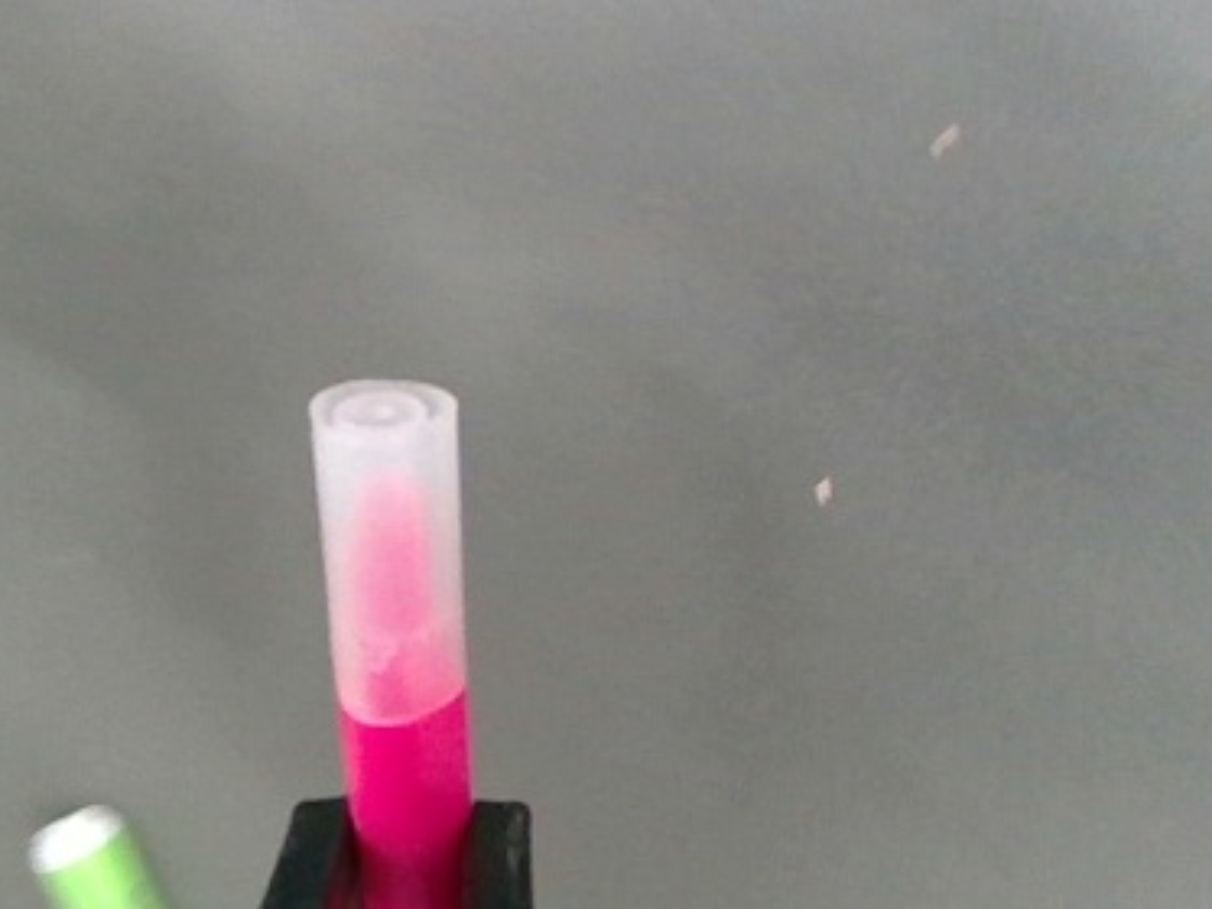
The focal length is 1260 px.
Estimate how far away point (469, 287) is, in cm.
24.3
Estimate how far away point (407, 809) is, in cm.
14.8
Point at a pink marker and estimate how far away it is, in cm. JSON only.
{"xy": [378, 433], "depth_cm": 13.1}
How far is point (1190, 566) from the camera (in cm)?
24.8
